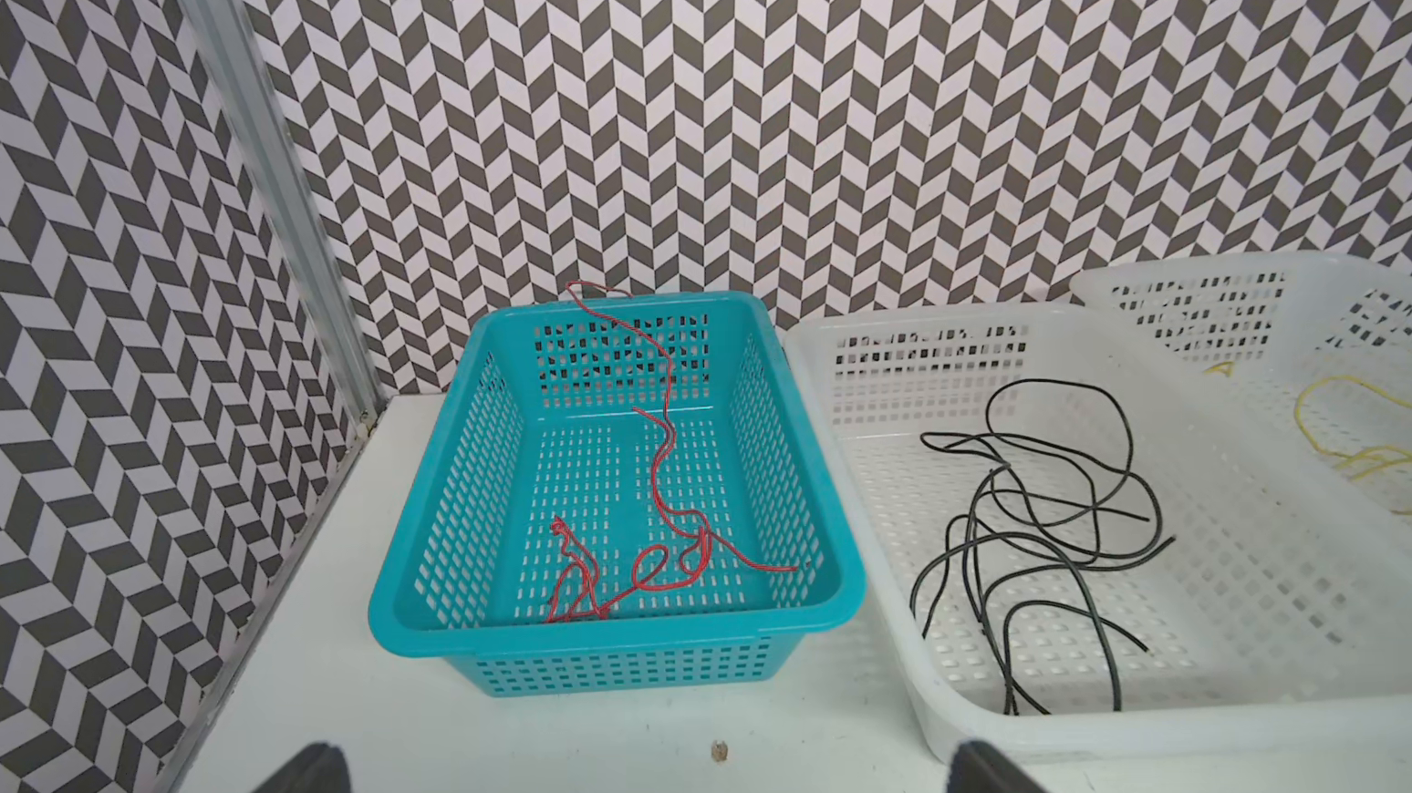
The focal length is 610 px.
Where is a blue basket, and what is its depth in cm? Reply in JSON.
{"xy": [540, 448], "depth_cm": 60.6}
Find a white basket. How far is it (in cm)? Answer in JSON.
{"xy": [1288, 608], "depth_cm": 34.7}
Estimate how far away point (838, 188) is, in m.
0.594
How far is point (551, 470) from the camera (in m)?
0.583
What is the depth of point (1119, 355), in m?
0.474
